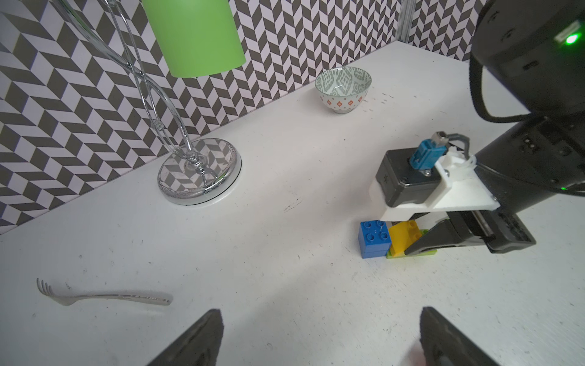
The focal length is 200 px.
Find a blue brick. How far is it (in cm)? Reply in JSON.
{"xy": [374, 237], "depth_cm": 24.5}
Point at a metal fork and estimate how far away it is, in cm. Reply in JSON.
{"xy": [65, 300], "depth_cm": 26.3}
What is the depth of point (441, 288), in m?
0.240
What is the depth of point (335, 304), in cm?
23.9
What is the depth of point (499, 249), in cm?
16.4
